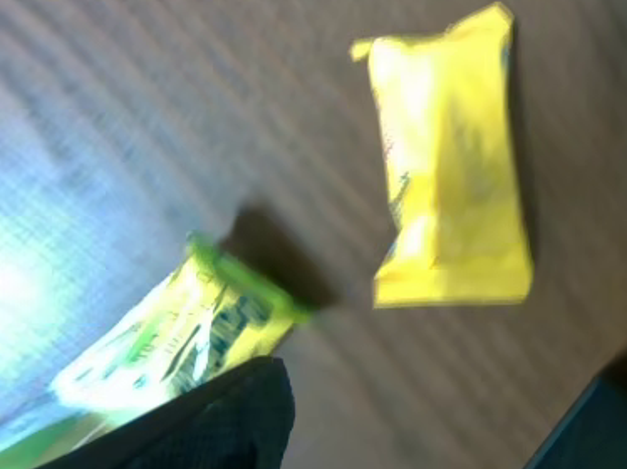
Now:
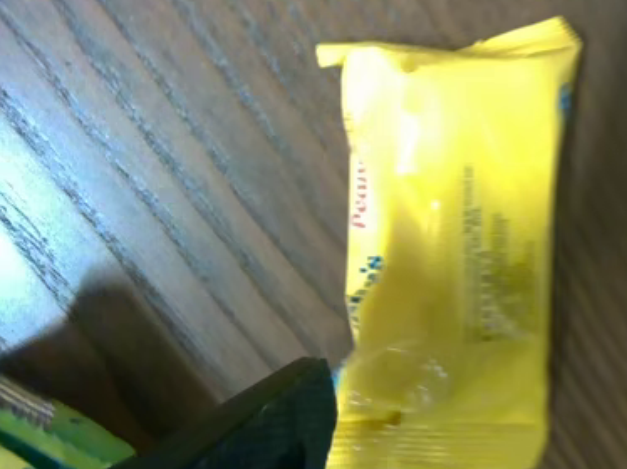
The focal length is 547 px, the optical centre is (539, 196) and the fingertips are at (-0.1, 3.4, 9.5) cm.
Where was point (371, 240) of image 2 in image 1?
[400, 159]
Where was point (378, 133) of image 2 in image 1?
[395, 93]
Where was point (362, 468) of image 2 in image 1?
[417, 298]
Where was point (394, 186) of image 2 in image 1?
[410, 124]
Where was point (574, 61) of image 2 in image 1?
[508, 32]
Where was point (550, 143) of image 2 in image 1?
[499, 83]
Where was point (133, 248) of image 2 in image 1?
[263, 185]
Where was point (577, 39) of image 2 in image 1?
[508, 18]
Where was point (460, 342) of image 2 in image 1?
[463, 209]
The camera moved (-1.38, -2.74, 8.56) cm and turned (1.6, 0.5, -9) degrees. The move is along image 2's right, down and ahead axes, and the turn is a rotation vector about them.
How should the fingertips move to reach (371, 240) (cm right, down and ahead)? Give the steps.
Match in image 1: (400, 159)
Lens distortion: small
Corrected for the turn = (400, 159) rotated by (-1.6, -0.5, 9) degrees = (402, 153)
Parallax in y = 153 - 240 = -87 px
Pixels from centre = 153 - 196 = -43 px
Depth = (focal length * move down - pixels from centre * move ahead) / parallax = (547 * (-2.74) - (-43) * 8.56) / (-87) = (-1498.78 - (-368.08)) / (-87) = -1130.7 / (-87) = 13.0 cm
Right of the camera = (x - centre x) * depth / focal length = (371 - 539) * 13.0 / 547 = -4.0 cm
Down from the camera = (y - centre y) * depth / focal length = (240 - 196) * 13.0 / 547 = 1.0 cm
Offset = (right, down, depth) - fingertips = (-4.0, 1.0, 13.0) - (-0.1, 3.4, 9.5) = (-3.9, -2.4, 3.5) cm
If I closed now, would that point be between the fingertips? no
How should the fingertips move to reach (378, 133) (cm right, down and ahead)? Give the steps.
Match in image 1: (395, 93)
Lens distortion: small
Corrected for the turn = (395, 93) rotated by (-1.6, -0.5, 9) degrees = (407, 87)
Parallax in y = 87 - 133 = -46 px
Pixels from centre = 87 - 196 = -109 px
Depth = (focal length * move down - pixels from centre * move ahead) / parallax = (547 * (-2.74) - (-109) * 8.56) / (-46) = (-1498.78 - (-933.04)) / (-46) = -565.74 / (-46) = 12.3 cm
Right of the camera = (x - centre x) * depth / focal length = (378 - 539) * 12.3 / 547 = -3.6 cm
Down from the camera = (y - centre y) * depth / focal length = (133 - 196) * 12.3 / 547 = -1.4 cm
Offset = (right, down, depth) - fingertips = (-3.6, -1.4, 12.3) - (-0.1, 3.4, 9.5) = (-3.5, -4.8, 2.8) cm
If I closed now, would that point be between the fingertips? no
